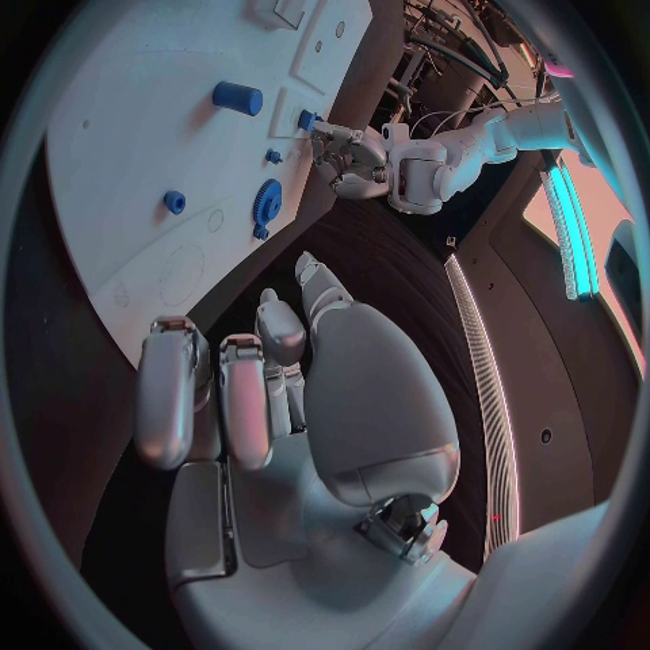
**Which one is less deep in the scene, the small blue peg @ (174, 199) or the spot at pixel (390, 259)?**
The small blue peg @ (174, 199).

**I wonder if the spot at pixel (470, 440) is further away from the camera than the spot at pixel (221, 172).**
Yep.

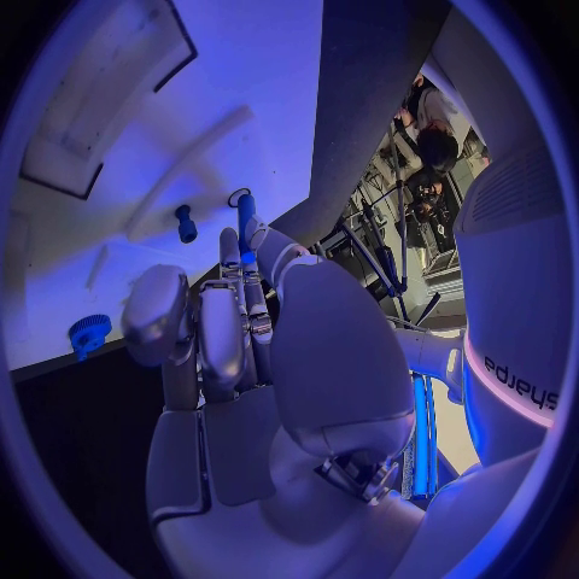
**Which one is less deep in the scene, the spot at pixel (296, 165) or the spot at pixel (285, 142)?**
The spot at pixel (285, 142).

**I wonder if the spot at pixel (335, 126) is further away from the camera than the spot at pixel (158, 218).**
Yep.

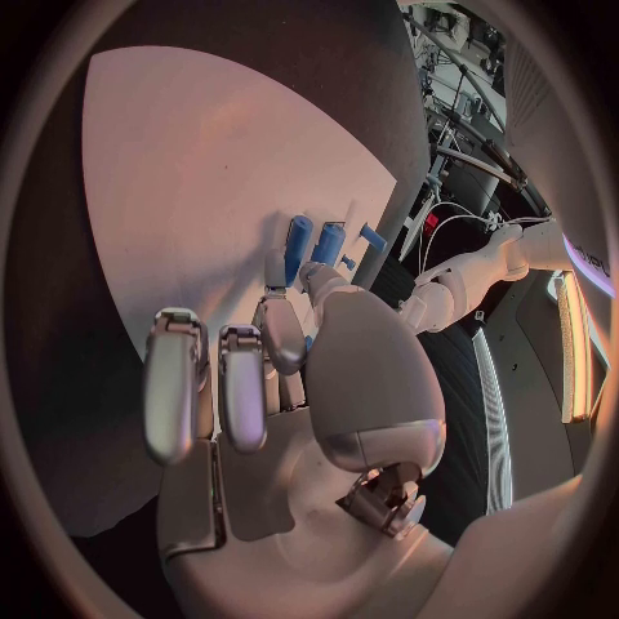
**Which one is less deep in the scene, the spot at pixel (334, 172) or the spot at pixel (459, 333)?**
The spot at pixel (334, 172).

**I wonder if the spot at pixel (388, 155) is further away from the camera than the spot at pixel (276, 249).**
Yep.

